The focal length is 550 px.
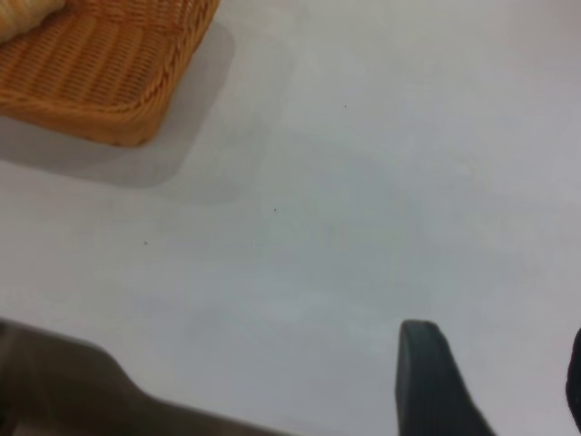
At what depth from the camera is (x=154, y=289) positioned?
427 mm

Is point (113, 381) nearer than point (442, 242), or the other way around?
point (113, 381)

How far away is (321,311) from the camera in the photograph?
43.1 centimetres

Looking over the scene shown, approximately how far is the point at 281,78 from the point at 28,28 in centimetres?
23.4

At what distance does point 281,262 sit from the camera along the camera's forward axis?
446 mm

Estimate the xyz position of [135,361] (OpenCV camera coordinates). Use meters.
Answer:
(-0.109, 0.100, 0.403)

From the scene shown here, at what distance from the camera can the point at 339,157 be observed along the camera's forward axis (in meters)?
0.495

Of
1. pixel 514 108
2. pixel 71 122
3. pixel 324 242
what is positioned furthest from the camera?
pixel 514 108

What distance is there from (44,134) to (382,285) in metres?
0.312

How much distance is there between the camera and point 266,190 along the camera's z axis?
1.553 feet

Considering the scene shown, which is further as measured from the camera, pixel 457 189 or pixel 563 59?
pixel 563 59

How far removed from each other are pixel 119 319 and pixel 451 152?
0.322 metres

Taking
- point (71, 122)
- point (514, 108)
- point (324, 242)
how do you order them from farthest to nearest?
point (514, 108)
point (324, 242)
point (71, 122)

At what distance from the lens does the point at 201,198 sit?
1.523 feet

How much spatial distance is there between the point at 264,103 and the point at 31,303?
0.260 metres

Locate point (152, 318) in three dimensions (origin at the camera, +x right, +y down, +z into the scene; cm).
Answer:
(-10.0, 7.2, 41.7)

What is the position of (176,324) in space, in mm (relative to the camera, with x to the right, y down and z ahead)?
(-82, 77, 417)

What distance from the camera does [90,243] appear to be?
1.436ft

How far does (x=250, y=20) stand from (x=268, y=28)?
2.0 centimetres

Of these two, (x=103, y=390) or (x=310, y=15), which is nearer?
(x=103, y=390)

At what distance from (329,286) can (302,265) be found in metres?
0.027

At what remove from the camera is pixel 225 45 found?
53.8cm

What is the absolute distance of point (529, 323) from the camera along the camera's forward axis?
0.442 metres
